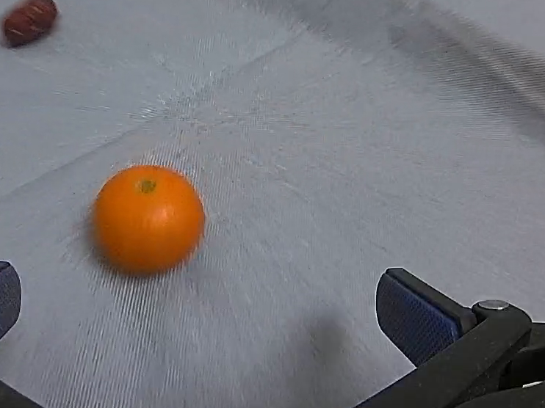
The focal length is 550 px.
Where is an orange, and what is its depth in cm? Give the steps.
Position in the image: (148, 229)
Opposite edges: (89, 220), (205, 220)
Apparent size = 205 - 89 = 116 px
True size ~ 3.8 cm
Distance from the camera = focal length * true size / apparent size = 550 * 3.8 / 116 = 18.0 cm
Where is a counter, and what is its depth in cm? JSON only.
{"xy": [425, 126], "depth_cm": 22.6}
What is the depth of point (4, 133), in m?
0.227
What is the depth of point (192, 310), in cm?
17.1
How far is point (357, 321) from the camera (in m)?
0.166
